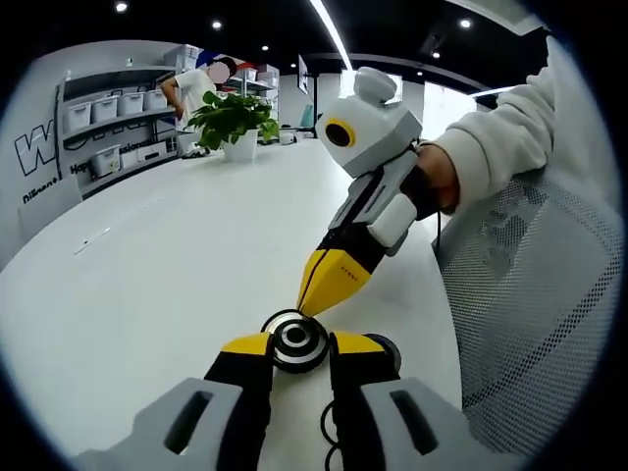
Q1. Please determine how far apart point (331,166) and point (385,326) are. [m] Just the number.
A1. 0.613

Q2. Need to know the nearer one: point (460,266) or point (231,335).
A2. point (231,335)

Q3. Quick one: point (397,297) or point (385,326), which is farther out from the camera?
A3. point (397,297)

Q4. farther from camera: point (169,191) or point (470,246)?
A4. point (169,191)

